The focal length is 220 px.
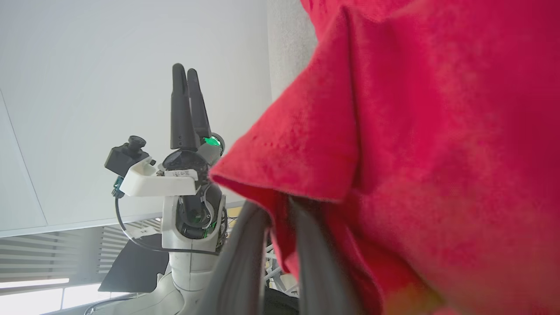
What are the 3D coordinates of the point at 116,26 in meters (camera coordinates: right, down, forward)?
(-0.450, -0.356, 0.569)

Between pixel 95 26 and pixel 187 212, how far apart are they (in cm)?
65.1

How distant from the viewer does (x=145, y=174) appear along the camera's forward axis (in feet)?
0.69

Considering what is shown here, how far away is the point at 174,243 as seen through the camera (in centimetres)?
25.8

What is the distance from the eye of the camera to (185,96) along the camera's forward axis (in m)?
0.22

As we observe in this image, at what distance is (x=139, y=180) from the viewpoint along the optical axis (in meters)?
0.20

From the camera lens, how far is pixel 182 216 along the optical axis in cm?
25.5

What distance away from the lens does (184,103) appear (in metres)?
0.22

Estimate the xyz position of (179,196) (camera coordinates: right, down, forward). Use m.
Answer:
(-0.118, 0.049, 0.250)

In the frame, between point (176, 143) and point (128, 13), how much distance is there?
0.60m

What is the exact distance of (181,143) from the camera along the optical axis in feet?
0.71

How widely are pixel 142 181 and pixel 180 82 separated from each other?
0.11 m

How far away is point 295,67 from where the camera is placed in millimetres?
263

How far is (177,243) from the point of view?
0.26m

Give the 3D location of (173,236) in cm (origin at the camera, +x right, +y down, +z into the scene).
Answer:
(-12.7, 9.9, 25.4)

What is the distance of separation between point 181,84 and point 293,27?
0.14m

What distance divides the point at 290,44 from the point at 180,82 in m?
0.14
